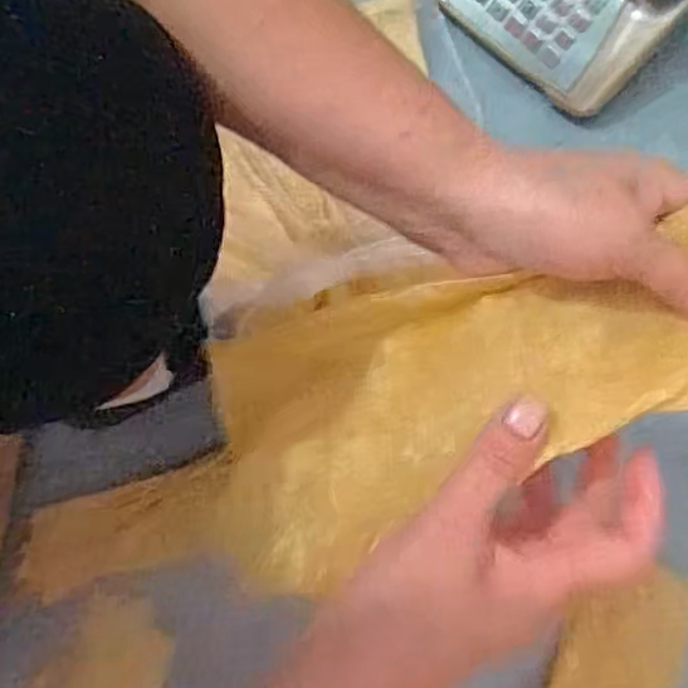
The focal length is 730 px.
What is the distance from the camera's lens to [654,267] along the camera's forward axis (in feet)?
0.848

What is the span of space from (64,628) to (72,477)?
0.115m

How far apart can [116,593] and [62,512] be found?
0.078 m

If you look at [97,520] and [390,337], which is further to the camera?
[97,520]

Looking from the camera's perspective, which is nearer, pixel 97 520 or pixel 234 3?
pixel 234 3

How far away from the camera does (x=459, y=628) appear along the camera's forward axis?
261mm

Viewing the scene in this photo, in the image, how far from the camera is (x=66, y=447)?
649mm

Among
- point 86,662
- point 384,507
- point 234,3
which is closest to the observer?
point 234,3

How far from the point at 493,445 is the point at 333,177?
120 millimetres

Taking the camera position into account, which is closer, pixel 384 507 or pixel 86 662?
pixel 384 507

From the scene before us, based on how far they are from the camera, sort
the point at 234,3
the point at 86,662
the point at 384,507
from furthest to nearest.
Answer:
the point at 86,662, the point at 384,507, the point at 234,3

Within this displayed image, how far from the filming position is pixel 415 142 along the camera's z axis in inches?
10.38

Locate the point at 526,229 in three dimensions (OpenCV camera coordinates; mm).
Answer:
(70, -44, 263)

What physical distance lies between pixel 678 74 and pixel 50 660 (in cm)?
71.4

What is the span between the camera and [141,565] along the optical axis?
0.655 meters

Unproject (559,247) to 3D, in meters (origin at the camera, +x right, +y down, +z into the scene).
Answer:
(0.083, -0.037, 0.263)

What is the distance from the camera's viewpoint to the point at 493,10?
1.959 ft

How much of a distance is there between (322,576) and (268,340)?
113 millimetres

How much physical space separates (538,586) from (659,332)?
10.6 centimetres

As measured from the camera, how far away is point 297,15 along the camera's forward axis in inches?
10.25

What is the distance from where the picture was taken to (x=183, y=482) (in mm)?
647

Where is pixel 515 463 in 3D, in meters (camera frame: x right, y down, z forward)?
(0.065, 0.043, 0.268)

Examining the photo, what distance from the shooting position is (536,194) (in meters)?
0.257
